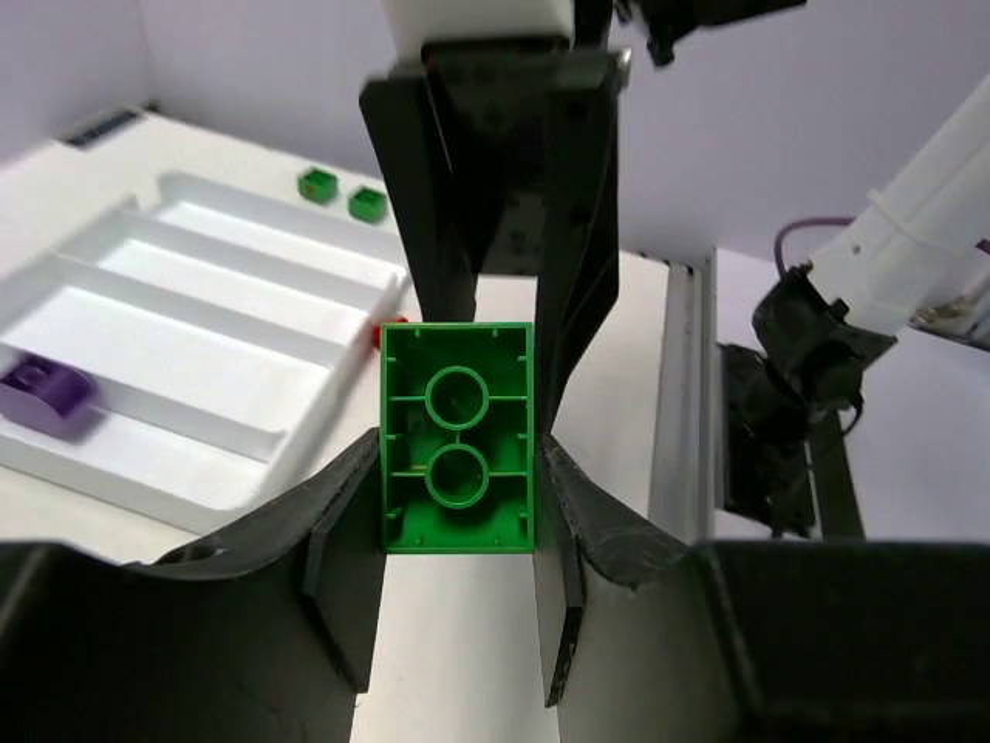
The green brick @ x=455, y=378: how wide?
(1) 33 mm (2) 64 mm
1

